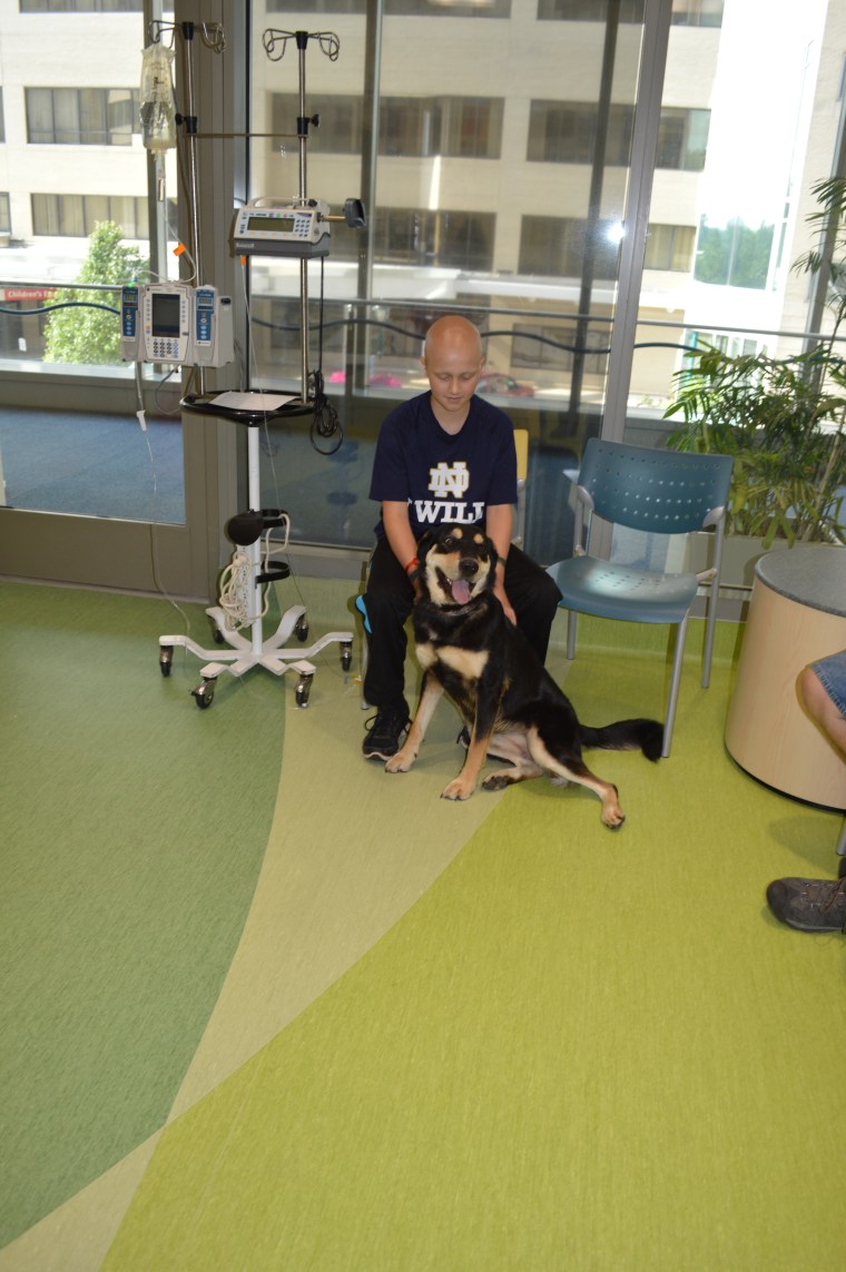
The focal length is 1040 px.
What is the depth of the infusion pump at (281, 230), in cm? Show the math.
Edges: (232, 229), (329, 230)
Physical size: about 32.6 cm
Size in pixels = sqrt((329 - 232)^2 + (230 - 229)^2) = 97 px
Depth = focal length * physical size / size in pixels = 1040 * 32.6 / 97 = 349.5 cm
